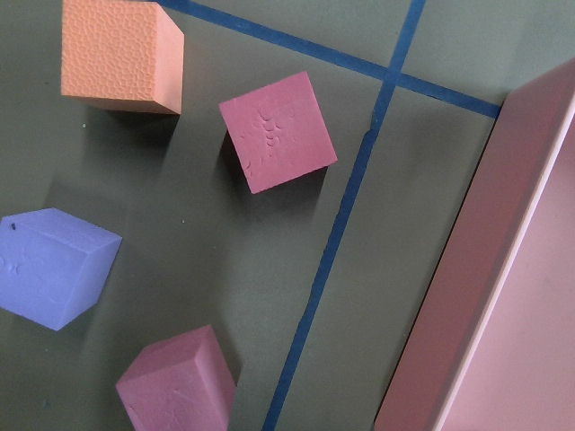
The camera sees point <562, 320> at a depth of 34 centimeters.
The camera sees point <303, 92> at a depth of 27 centimeters.
The camera sees point <104, 359> at a depth of 35 centimeters.
The camera sees point <114, 142> at a depth of 33 centimeters.
The camera sees point <68, 37> at a depth of 26 centimeters.
The camera sees point <180, 195> at a depth of 33 centimeters.
